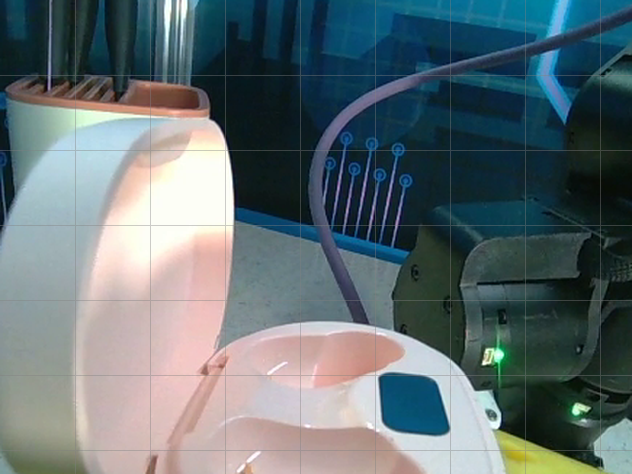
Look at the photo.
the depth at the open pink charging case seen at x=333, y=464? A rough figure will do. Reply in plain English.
Approximately 7 centimetres.
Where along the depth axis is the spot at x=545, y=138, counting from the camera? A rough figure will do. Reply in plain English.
It's roughly 69 centimetres from the lens.
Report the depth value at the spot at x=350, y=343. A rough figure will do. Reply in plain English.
About 10 centimetres from the camera.
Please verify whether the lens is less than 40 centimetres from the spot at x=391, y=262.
No
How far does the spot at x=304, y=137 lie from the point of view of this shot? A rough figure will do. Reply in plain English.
Roughly 80 centimetres from the viewpoint.
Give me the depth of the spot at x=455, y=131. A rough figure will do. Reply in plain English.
Somewhere near 72 centimetres.
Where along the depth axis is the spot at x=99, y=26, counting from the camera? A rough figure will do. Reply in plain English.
Its depth is about 70 centimetres.
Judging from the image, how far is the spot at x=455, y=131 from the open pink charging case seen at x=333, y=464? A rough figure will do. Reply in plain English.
Close to 70 centimetres.
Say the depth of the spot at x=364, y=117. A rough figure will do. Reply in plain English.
It's roughly 76 centimetres from the lens.
